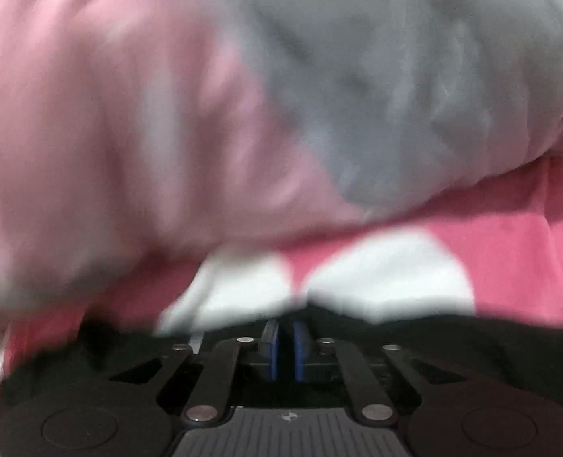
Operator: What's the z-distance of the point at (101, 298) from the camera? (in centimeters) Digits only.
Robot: 19.9
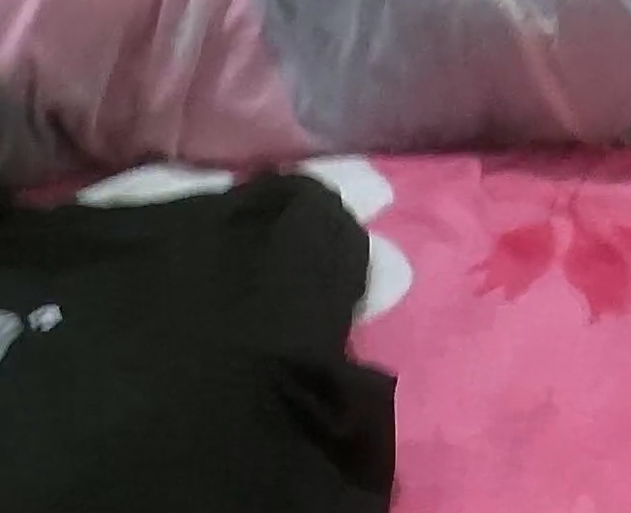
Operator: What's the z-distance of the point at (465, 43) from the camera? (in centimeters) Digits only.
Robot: 41.5
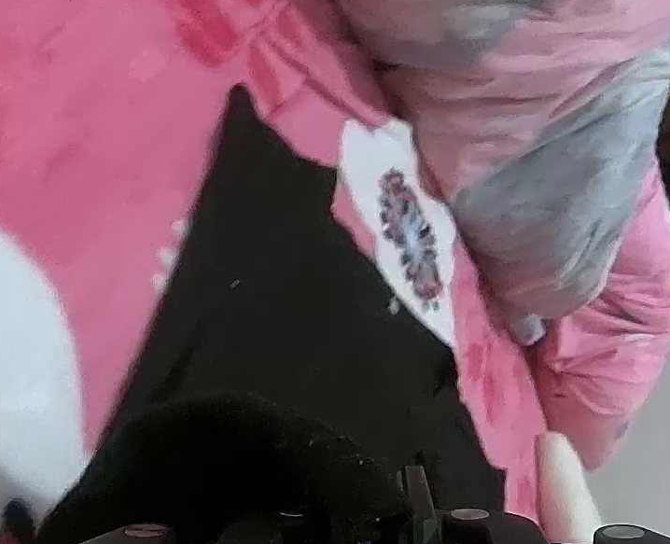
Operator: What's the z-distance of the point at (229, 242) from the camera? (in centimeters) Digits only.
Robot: 29.0
